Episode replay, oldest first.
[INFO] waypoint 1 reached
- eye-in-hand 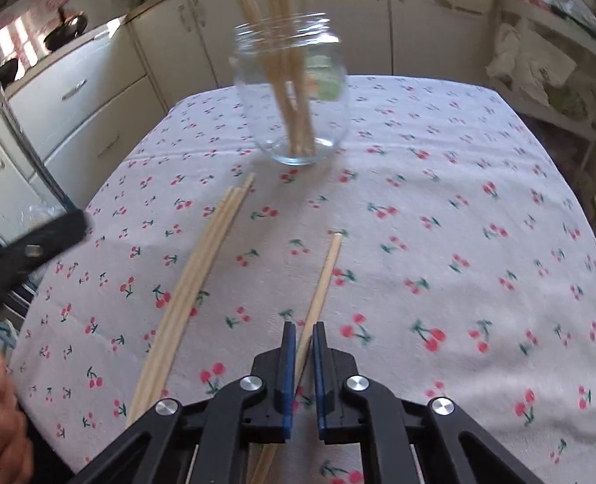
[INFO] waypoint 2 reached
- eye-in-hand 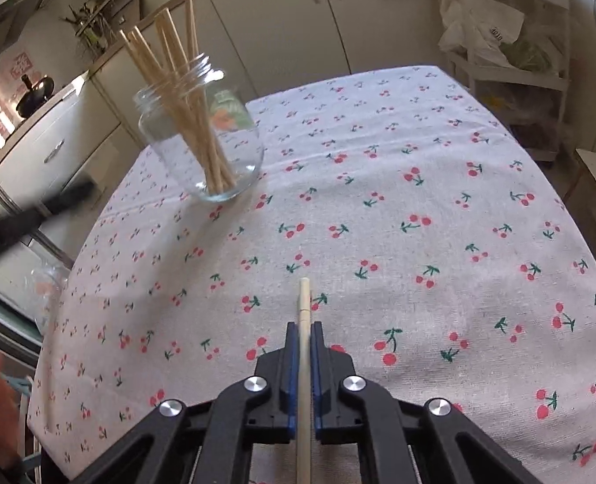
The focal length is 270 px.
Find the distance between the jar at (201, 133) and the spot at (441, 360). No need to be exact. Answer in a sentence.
The real-world distance between the jar at (201, 133) and the spot at (441, 360) is approximately 21 cm.
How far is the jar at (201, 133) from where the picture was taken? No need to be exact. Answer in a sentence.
The range from the camera to the jar at (201, 133) is 19 cm.
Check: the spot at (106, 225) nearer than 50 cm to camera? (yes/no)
Yes.
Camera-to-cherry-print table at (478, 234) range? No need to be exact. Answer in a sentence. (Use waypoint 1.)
From where the picture was taken, the cherry-print table at (478, 234) is about 15 cm away.
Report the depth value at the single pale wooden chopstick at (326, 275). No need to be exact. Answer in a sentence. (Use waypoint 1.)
In camera coordinates, the single pale wooden chopstick at (326, 275) has a depth of 15 cm.
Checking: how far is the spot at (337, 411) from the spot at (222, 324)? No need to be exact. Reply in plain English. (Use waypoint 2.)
Straight-line distance, the spot at (337, 411) to the spot at (222, 324): 10 cm.
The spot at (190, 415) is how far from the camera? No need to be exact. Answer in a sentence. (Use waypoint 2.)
The distance from the camera to the spot at (190, 415) is 7 cm.
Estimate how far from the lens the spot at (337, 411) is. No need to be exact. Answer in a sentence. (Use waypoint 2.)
Seen from the camera, the spot at (337, 411) lies at a depth of 7 cm.
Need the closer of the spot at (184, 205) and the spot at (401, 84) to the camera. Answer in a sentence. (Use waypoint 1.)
Of the spot at (184, 205) and the spot at (401, 84), the camera is closer to the spot at (184, 205).
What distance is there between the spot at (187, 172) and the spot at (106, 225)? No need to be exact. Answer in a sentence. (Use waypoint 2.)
In the real scene, the spot at (187, 172) and the spot at (106, 225) are separated by 19 cm, point to point.
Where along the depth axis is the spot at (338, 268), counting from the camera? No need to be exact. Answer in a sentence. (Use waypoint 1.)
The spot at (338, 268) sits 15 cm from the camera.
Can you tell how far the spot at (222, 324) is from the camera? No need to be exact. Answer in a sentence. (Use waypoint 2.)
The spot at (222, 324) lies at roughly 15 cm from the camera.
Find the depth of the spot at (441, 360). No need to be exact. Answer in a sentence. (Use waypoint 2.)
From the lens, the spot at (441, 360) is about 10 cm away.
